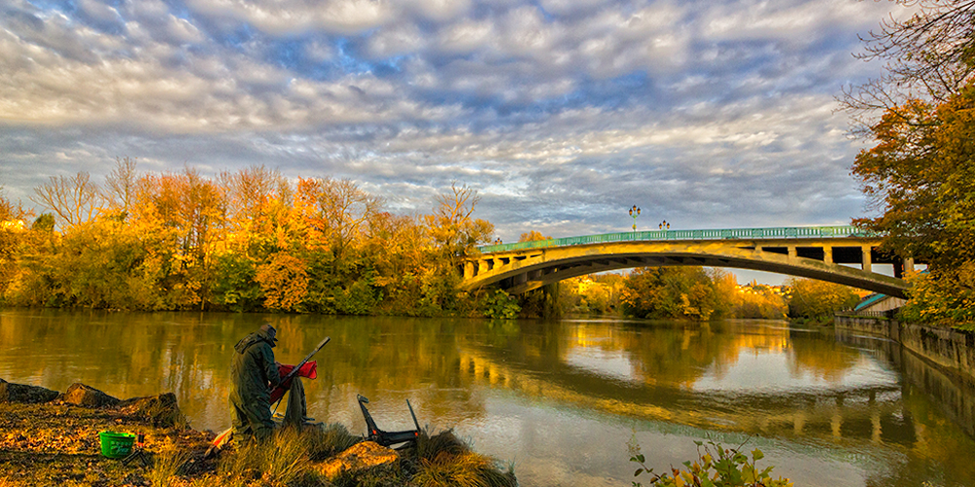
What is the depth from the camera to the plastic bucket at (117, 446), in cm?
412.5
